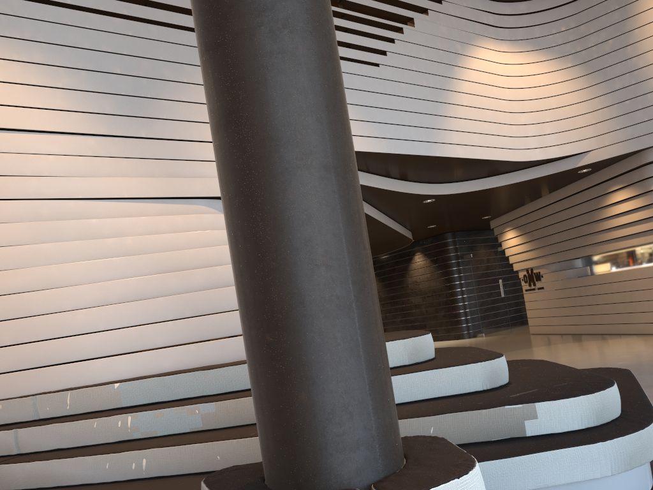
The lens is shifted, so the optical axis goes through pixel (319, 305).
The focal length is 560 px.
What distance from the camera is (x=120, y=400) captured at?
360cm

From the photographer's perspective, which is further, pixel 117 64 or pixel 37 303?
pixel 117 64

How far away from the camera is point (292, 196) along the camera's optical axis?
1.34 m

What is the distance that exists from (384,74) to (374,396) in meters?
6.10

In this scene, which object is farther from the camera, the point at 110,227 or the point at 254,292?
the point at 110,227

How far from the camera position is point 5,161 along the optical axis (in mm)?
4184

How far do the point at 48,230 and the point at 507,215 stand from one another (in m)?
10.2

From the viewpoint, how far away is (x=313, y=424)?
1.33m

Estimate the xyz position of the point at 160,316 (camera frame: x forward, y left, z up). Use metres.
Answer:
(3.99, 1.13, -0.08)

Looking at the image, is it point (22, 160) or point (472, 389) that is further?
point (22, 160)

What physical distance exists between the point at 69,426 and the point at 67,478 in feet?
1.15

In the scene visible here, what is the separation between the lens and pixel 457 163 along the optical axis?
767 cm

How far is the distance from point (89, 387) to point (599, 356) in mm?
6515

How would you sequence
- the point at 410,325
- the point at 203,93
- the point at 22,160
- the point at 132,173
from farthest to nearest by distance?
1. the point at 410,325
2. the point at 203,93
3. the point at 132,173
4. the point at 22,160

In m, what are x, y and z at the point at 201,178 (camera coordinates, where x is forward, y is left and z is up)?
(5.03, 1.06, 1.14)

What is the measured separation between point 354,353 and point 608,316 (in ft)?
32.5

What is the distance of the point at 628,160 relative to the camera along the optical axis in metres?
8.22

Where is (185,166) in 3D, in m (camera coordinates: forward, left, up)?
(5.04, 1.21, 1.25)

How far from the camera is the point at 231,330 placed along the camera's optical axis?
3.96 meters

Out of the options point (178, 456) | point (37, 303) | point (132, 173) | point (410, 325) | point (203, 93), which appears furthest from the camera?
point (410, 325)

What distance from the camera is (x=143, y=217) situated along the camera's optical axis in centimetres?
460

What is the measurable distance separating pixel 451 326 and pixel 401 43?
28.1ft

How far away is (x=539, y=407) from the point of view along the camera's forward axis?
107 inches
